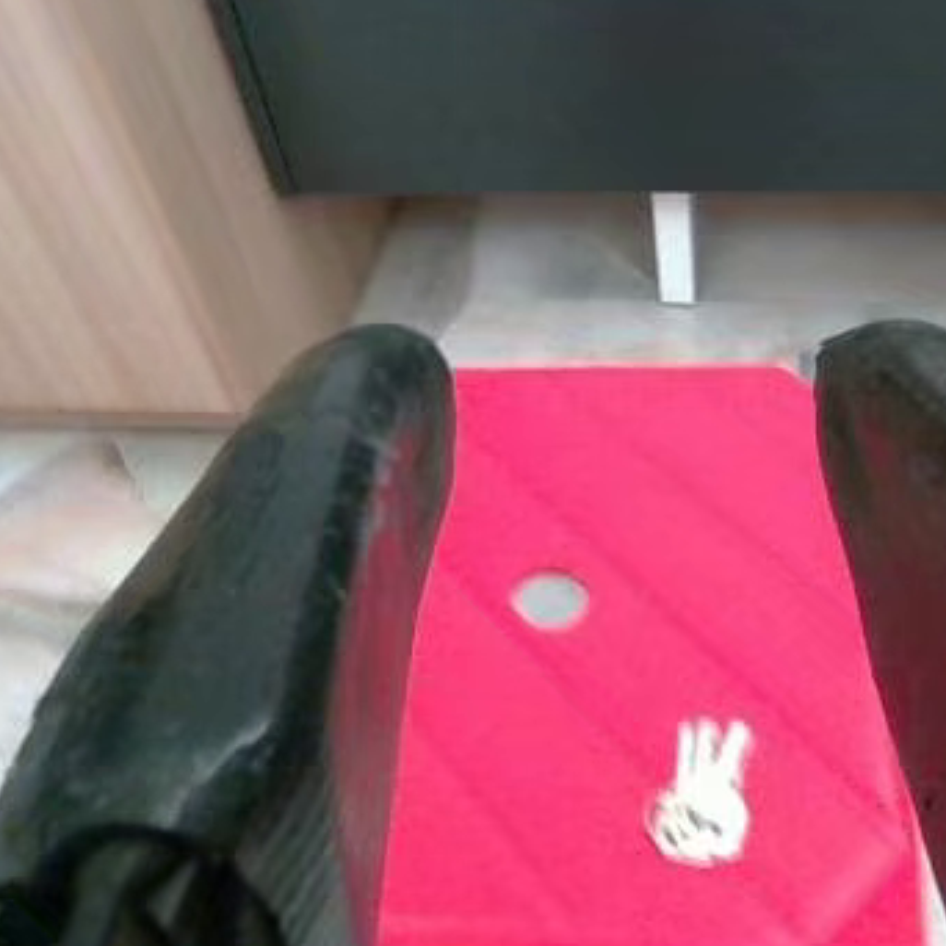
Guess the length of the keys.
A. 14 mm
B. 50 mm
C. 26 mm
D. 7 mm
B
I'm wondering whether the keys is less wide than 10 mm.
A. No
B. Yes
A
Which is nearer to us in this shot, the keys or the stool?
A. the stool
B. the keys
B
Determine the distance from the stool to the keys.
A. 407 mm
B. 157 mm
C. 253 mm
B
